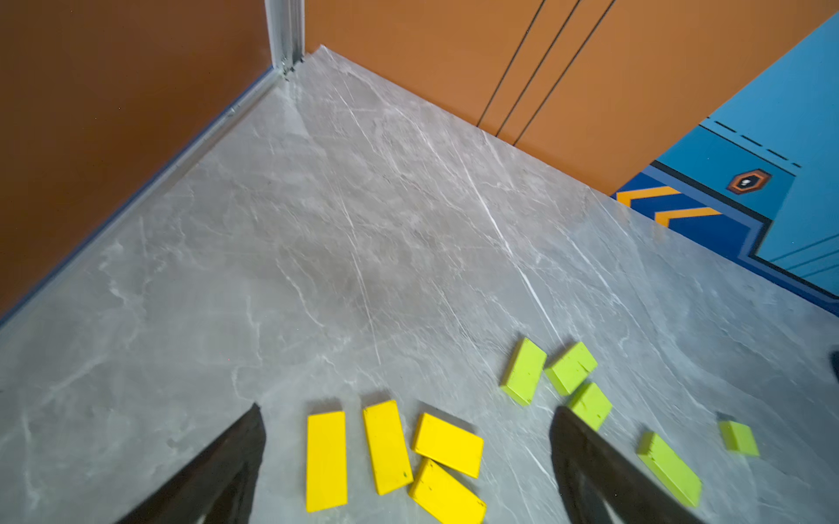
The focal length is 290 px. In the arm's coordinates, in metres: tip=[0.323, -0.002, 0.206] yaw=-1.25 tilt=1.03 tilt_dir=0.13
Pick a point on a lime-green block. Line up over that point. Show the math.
Lime-green block: at (660, 457)
Where the gripper would land: (347, 436)
Error right in the image: about 0.330 m
Error up in the image: about -0.019 m
Image right, in the arm's axes = (cos(yaw), sin(yaw)) = (cos(-1.25), sin(-1.25)) = (0.315, -0.949)
Image up, in the arm's axes = (-sin(yaw), cos(yaw)) = (0.949, 0.315)
Move = error right * image right + error up * image up = 0.330 * (0.315, -0.949) + (-0.019) * (0.949, 0.315) = (0.086, -0.319) m
New position = tip + move = (0.323, -0.002) + (0.086, -0.319) = (0.409, -0.321) m
Length of the move = sqrt(0.086^2 + (-0.319)^2) = 0.330 m
Lined up before the move (within 0.02 m)? 0.330 >= 0.02, so no
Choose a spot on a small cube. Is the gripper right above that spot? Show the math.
Small cube: at (569, 370)
Where the gripper would land: (347, 436)
Error right in the image: about 0.237 m
Error up in the image: about 0.059 m
Image right, in the arm's axes = (cos(yaw), sin(yaw)) = (cos(-1.25), sin(-1.25)) = (0.315, -0.949)
Image up, in the arm's axes = (-sin(yaw), cos(yaw)) = (0.949, 0.315)
Move = error right * image right + error up * image up = 0.237 * (0.315, -0.949) + 0.059 * (0.949, 0.315) = (0.131, -0.206) m
New position = tip + move = (0.323, -0.002) + (0.131, -0.206) = (0.454, -0.208) m
Length of the move = sqrt(0.131^2 + (-0.206)^2) = 0.244 m
Lined up (within 0.02 m)? 0.244 >= 0.02, so no
